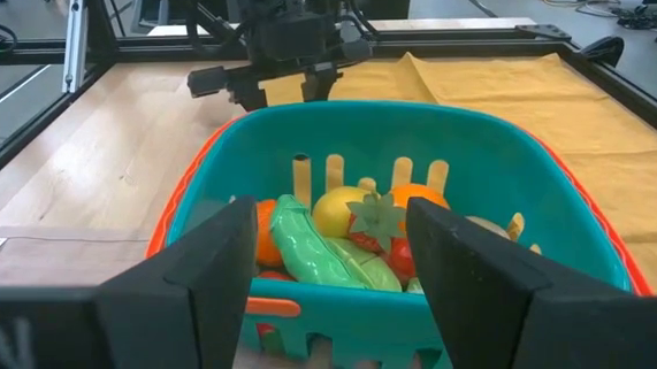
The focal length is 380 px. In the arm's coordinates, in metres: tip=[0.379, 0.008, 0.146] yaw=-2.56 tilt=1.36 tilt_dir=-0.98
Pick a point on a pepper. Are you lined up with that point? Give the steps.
Pepper: at (314, 264)
Going straight down, the gripper lands: below the picture
Offset right in the picture ≈ -0.003 m
Offset up in the picture ≈ 0.062 m
Picture right, in the arm's axes = (cos(yaw), sin(yaw)) = (cos(-2.56), sin(-2.56)) = (-0.836, -0.549)
Picture up, in the arm's axes = (-sin(yaw), cos(yaw)) = (0.549, -0.836)
Move = offset right * picture right + offset up * picture up = -0.003 * (-0.836, -0.549) + 0.062 * (0.549, -0.836) = (0.037, -0.050) m
Goal = tip + move = (0.379, 0.008) + (0.037, -0.050) = (0.416, -0.042) m
Distance to move = sqrt(0.037^2 + (-0.050)^2) = 0.062 m
Lined up (within 0.02 m)? 0.062 >= 0.02, so no
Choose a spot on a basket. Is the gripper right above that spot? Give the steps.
Basket: at (509, 178)
Going straight down, the gripper lands: below the picture
Offset right in the picture ≈ 0.132 m
Offset up in the picture ≈ 0.125 m
Picture right, in the arm's axes = (cos(yaw), sin(yaw)) = (cos(-2.56), sin(-2.56)) = (-0.836, -0.549)
Picture up, in the arm's axes = (-sin(yaw), cos(yaw)) = (0.549, -0.836)
Move = offset right * picture right + offset up * picture up = 0.132 * (-0.836, -0.549) + 0.125 * (0.549, -0.836) = (-0.042, -0.177) m
Goal = tip + move = (0.379, 0.008) + (-0.042, -0.177) = (0.337, -0.169) m
Distance to move = sqrt((-0.042)^2 + (-0.177)^2) = 0.182 m
Lined up (within 0.02 m)? 0.182 >= 0.02, so no
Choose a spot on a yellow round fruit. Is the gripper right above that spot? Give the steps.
Yellow round fruit: at (333, 213)
Going straight down, the gripper lands: below the picture
Offset right in the picture ≈ 0.013 m
Offset up in the picture ≈ 0.123 m
Picture right, in the arm's axes = (cos(yaw), sin(yaw)) = (cos(-2.56), sin(-2.56)) = (-0.836, -0.549)
Picture up, in the arm's axes = (-sin(yaw), cos(yaw)) = (0.549, -0.836)
Move = offset right * picture right + offset up * picture up = 0.013 * (-0.836, -0.549) + 0.123 * (0.549, -0.836) = (0.057, -0.110) m
Goal = tip + move = (0.379, 0.008) + (0.057, -0.110) = (0.436, -0.102) m
Distance to move = sqrt(0.057^2 + (-0.110)^2) = 0.124 m
Lined up (within 0.02 m)? 0.124 >= 0.02, so no
